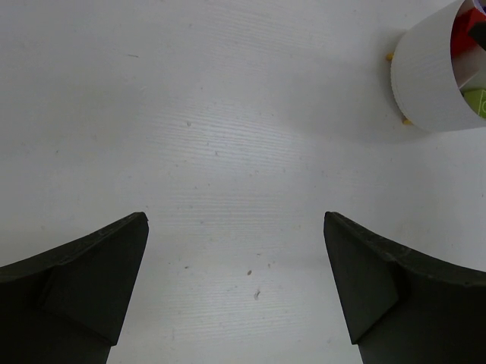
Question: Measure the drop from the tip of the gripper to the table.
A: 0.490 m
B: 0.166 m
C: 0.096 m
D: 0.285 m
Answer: B

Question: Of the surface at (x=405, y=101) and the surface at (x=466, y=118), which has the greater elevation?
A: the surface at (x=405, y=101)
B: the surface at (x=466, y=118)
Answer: B

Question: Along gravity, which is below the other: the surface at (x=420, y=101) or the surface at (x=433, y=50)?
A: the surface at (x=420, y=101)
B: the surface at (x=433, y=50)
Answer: A

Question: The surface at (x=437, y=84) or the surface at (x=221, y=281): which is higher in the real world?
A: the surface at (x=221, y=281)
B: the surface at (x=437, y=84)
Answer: B

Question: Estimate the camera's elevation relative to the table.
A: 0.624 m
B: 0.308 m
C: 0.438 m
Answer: B

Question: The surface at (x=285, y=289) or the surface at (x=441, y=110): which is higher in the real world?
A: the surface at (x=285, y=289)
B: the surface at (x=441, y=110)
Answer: B

